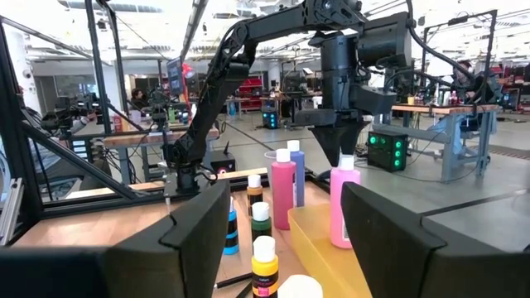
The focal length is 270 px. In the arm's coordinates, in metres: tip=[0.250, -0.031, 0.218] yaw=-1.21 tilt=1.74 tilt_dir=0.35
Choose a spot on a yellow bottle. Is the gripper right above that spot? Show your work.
Yellow bottle: pixel (266, 284)
Where the gripper would land: below the image
Error right in the image ≈ -0.019 m
Error up in the image ≈ 0.188 m
Image right, in the arm's axes = (cos(yaw), sin(yaw)) = (cos(-1.21), sin(-1.21)) = (0.353, -0.936)
Image up, in the arm's axes = (-sin(yaw), cos(yaw)) = (0.936, 0.353)
Move = error right × image right + error up × image up = -0.019 × (0.353, -0.936) + 0.188 × (0.936, 0.353) = (0.169, 0.084) m
New position = tip + move = (0.250, -0.031) + (0.169, 0.084) = (0.419, 0.053) m
Distance to move = √(0.169² + 0.084²) = 0.189 m
Lined up (within 0.02 m)? 0.189 ≥ 0.02, so no
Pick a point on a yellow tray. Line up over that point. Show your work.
Yellow tray: pixel (319, 257)
Where the gripper would land: below the image
Error right in the image ≈ 0.052 m
Error up in the image ≈ 0.217 m
Image right, in the arm's axes = (cos(yaw), sin(yaw)) = (cos(-1.21), sin(-1.21)) = (0.353, -0.936)
Image up, in the arm's axes = (-sin(yaw), cos(yaw)) = (0.936, 0.353)
Move = error right × image right + error up × image up = 0.052 × (0.353, -0.936) + 0.217 × (0.936, 0.353) = (0.221, 0.028) m
New position = tip + move = (0.250, -0.031) + (0.221, 0.028) = (0.471, -0.003) m
Distance to move = √(0.221² + 0.028²) = 0.223 m
Lined up to begin with (within 0.02 m)? 0.223 ≥ 0.02, so no
